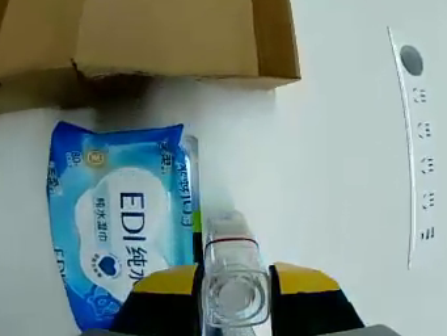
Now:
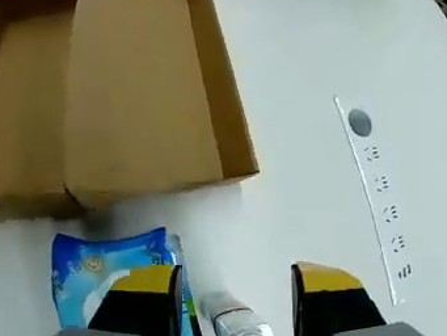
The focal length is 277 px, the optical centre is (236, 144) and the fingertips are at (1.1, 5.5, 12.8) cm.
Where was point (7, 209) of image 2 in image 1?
[9, 91]
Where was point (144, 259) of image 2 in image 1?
[154, 158]
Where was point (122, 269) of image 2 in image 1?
[126, 168]
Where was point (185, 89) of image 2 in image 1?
out of view
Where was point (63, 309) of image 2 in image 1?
[55, 207]
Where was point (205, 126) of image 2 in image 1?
[245, 25]
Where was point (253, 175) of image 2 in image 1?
[293, 81]
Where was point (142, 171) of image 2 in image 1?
[165, 56]
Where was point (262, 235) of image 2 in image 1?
[290, 155]
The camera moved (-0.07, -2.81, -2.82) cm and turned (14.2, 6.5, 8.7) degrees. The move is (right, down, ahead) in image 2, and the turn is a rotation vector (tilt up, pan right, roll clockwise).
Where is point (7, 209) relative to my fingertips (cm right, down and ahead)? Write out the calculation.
Match in image 1: (9, 91)
Lens distortion: too large to triangulate
Depth by eye ≈ 16.7 cm
Right of the camera ≈ -19.1 cm
Down from the camera ≈ 5.4 cm
Offset = (right, down, depth) − fingertips = (-19.1, 5.4, 16.7) − (1.1, 5.5, 12.8) = (-20.2, -0.1, 3.9) cm
Would closing now pinch that exact spot? no
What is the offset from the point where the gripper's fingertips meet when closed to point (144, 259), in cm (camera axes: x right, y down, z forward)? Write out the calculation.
Match in image 1: (154, 158)
Lens distortion: too large to triangulate
Depth by eye ≈ 20.2 cm
Right of the camera ≈ -7.4 cm
Down from the camera ≈ 9.3 cm
Offset = (right, down, depth) − fingertips = (-7.4, 9.3, 20.2) − (1.1, 5.5, 12.8) = (-8.5, 3.8, 7.4) cm
Would closing now pinch that exact spot? no
